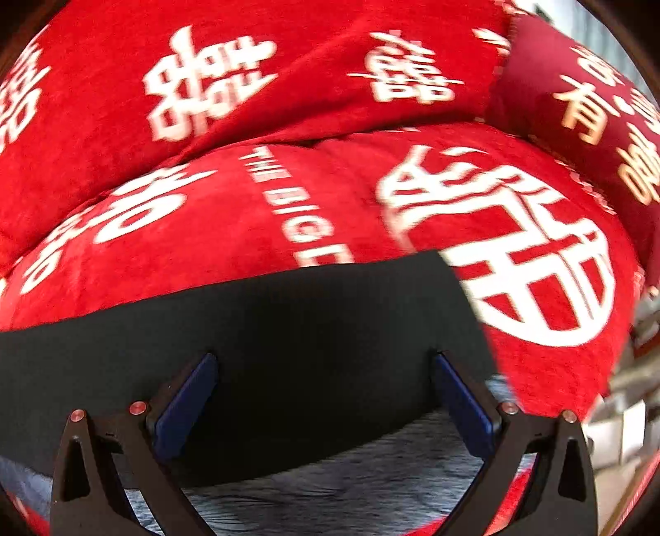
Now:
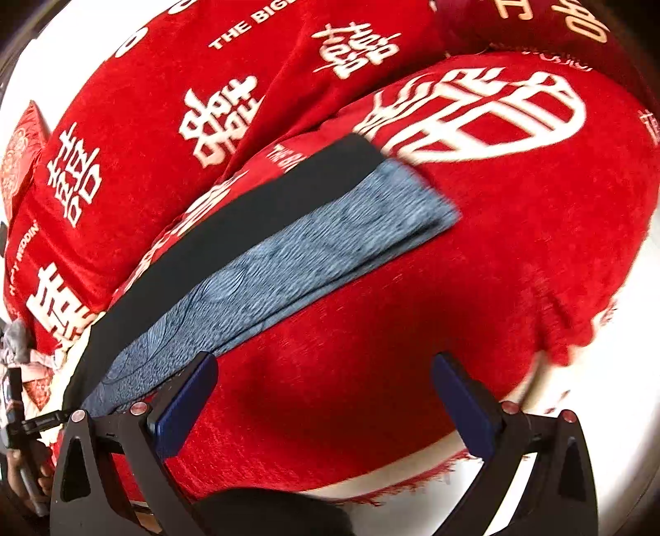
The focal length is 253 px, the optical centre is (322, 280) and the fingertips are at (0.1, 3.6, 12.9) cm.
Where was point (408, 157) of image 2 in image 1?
[475, 306]
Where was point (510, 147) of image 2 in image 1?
[565, 338]
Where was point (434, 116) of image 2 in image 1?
[500, 242]
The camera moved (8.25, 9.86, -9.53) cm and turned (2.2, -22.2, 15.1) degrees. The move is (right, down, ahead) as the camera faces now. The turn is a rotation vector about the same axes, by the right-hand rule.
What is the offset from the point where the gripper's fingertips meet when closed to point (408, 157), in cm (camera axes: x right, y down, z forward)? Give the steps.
Match in image 1: (475, 306)
Lens distortion: noticeable, but triangulation still works here
Without the rotation = (475, 306) rotated by (-2.2, 22.2, -15.1) degrees = (666, 254)
Disparity in x = 666 − 408 = 258 px
Pixels from centre = 666 − 322 = 344 px
Depth = (focal length × move right − pixels from centre × move ahead) / disparity = (253 × 8.25 − 344 × (-9.53)) / 258 = (2087.25 − (-3278.32)) / 258 = 5365.57 / 258 = 20.8 cm
Right of the camera ≈ 8.1 cm
Down from the camera ≈ -11.6 cm
Offset = (right, down, depth) − fingertips = (8.1, -11.6, 20.8) − (0.1, 3.6, 12.9) = (8.0, -15.2, 7.9) cm
Between the fingers? no
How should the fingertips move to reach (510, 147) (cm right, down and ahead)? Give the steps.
Match in image 1: (565, 338)
Lens distortion: too large to triangulate
Depth ≈ 13.8 cm
Right of the camera ≈ 15.0 cm
Down from the camera ≈ -10.6 cm
Offset = (right, down, depth) − fingertips = (15.0, -10.6, 13.8) − (0.1, 3.6, 12.9) = (14.9, -14.2, 0.9) cm
Between the fingers? no
